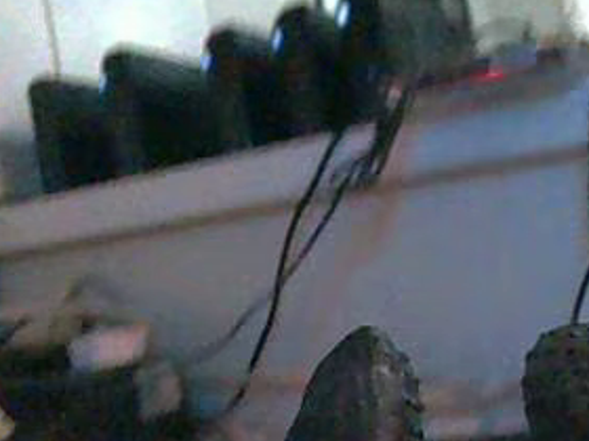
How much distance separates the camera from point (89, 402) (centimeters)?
58.0 cm
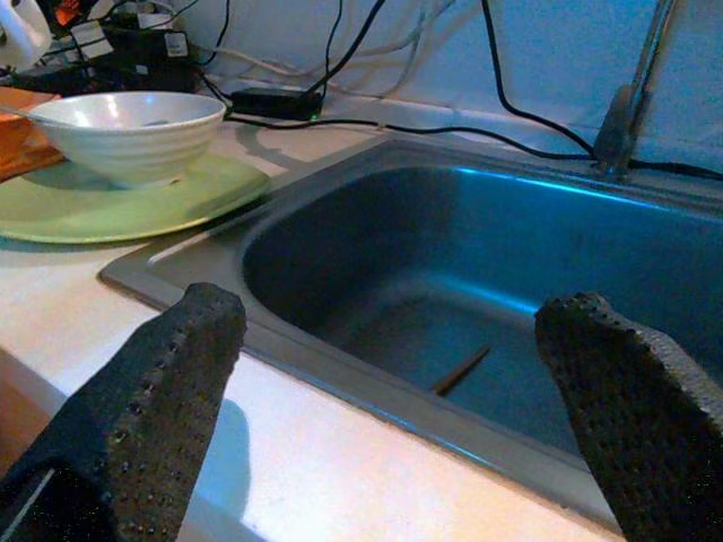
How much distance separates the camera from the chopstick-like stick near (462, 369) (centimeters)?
47.7 cm
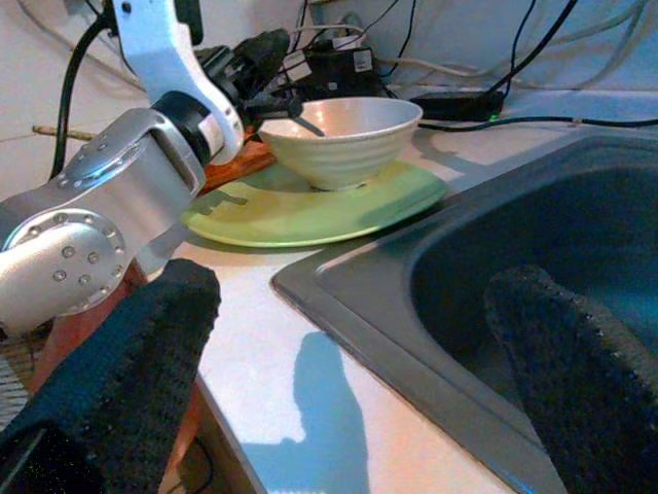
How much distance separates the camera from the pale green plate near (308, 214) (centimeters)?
36.4 cm
